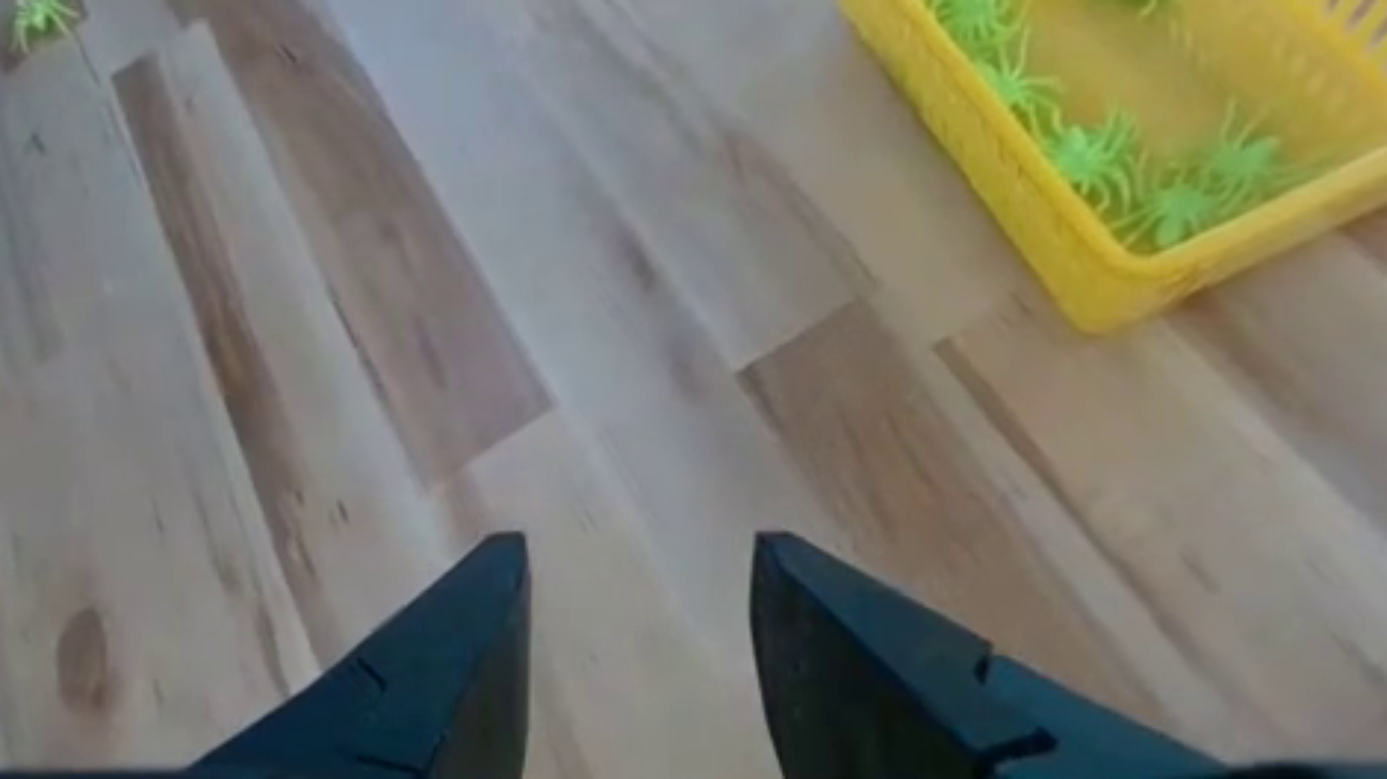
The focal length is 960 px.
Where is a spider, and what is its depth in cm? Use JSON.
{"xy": [1087, 151], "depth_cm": 23.4}
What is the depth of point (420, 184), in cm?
30.5
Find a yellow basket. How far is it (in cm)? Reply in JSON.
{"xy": [1329, 33], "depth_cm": 23.1}
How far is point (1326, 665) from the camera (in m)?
0.190
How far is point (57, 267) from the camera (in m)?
0.338
